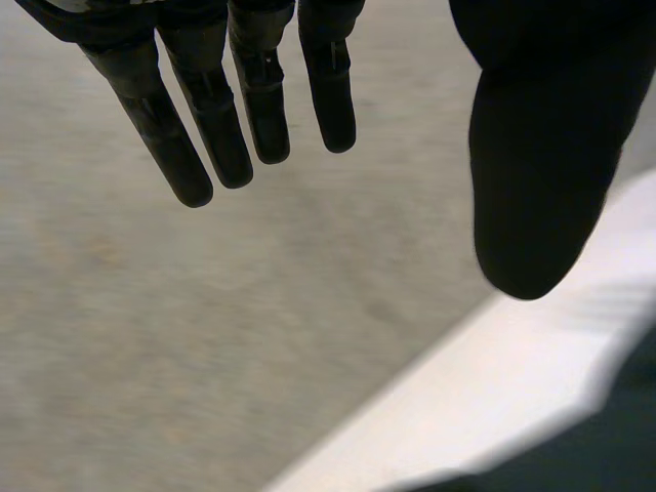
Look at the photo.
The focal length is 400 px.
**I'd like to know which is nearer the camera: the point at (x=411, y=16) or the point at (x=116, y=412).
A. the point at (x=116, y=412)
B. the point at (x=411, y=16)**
A

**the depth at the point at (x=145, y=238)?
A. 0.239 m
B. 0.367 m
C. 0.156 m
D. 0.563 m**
D

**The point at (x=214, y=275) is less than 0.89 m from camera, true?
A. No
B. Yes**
B

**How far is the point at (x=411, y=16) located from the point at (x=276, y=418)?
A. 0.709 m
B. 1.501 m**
A

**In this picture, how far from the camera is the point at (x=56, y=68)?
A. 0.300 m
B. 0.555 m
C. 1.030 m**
B

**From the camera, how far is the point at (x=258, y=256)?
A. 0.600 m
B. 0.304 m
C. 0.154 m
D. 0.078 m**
A

